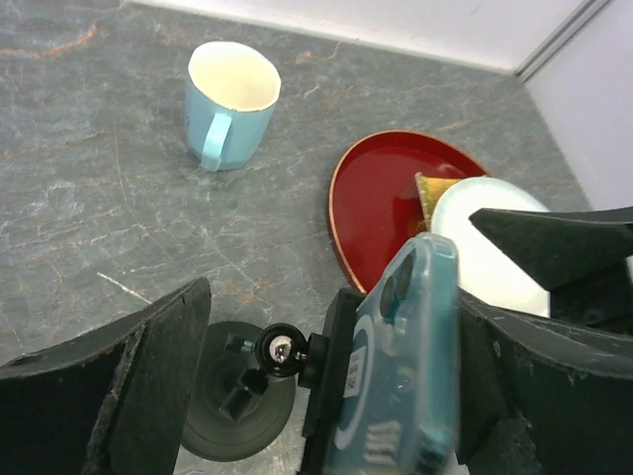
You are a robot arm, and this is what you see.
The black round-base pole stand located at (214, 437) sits 0.23 meters from the gripper's fingertips.
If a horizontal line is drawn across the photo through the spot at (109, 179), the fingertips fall below it.
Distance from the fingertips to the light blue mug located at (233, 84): 0.30 meters.
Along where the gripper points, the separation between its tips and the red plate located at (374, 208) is 0.26 meters.
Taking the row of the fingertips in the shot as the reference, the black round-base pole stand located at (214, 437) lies below it.
